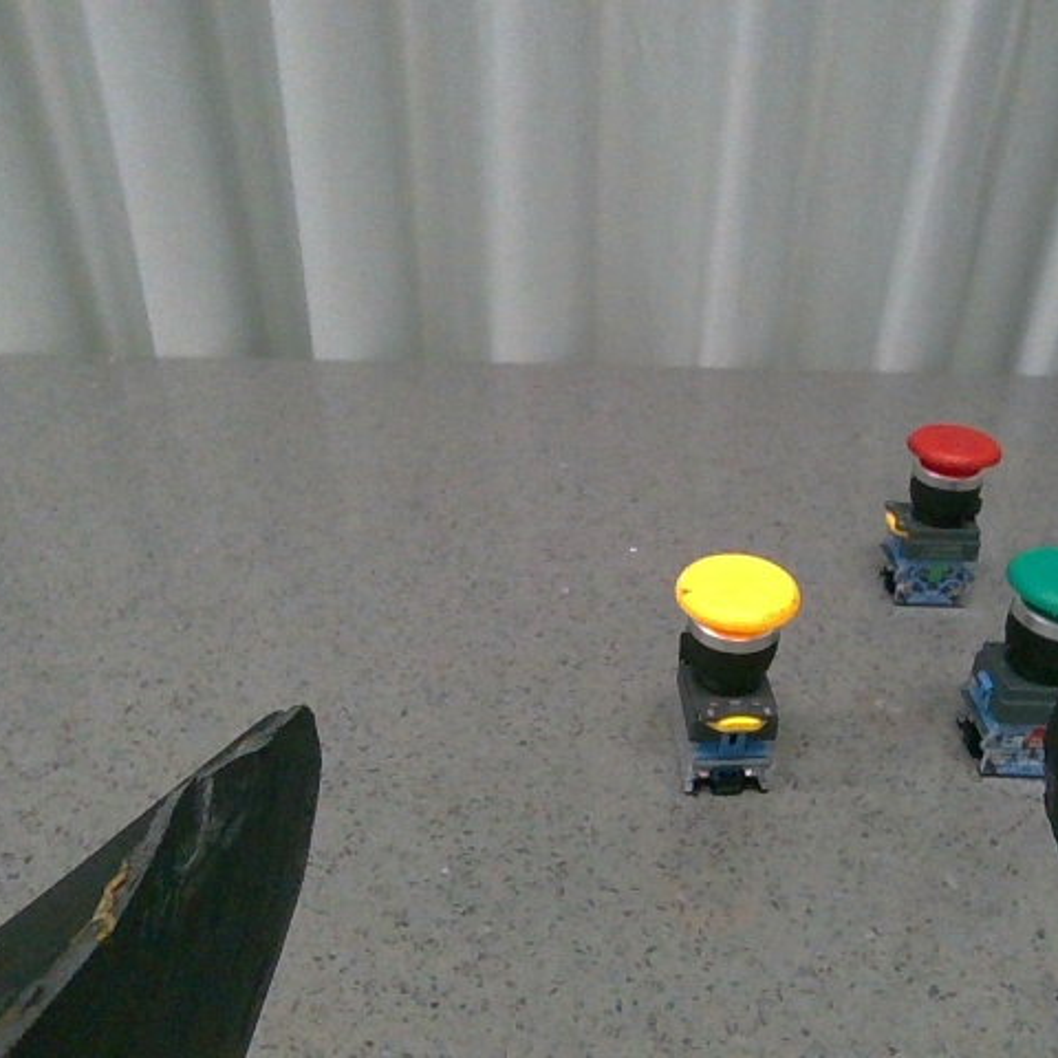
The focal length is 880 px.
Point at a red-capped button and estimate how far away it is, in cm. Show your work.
Location: (951, 450)
Edges: (911, 450), (999, 450)
Size in pixels = 999 − 911 = 88 px
Physical size ≈ 3.6 cm
Distance = focal length × physical size ÷ size in pixels = 880 × 3.6 ÷ 88 = 36.0 cm
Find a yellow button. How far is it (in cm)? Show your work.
Location: (741, 596)
Edges: (677, 595), (799, 595)
Size in pixels = 799 − 677 = 122 px
Physical size ≈ 3.8 cm
Distance = focal length × physical size ÷ size in pixels = 880 × 3.8 ÷ 122 = 27.4 cm
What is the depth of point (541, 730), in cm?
32.4
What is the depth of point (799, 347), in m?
0.695
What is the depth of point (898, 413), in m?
0.616
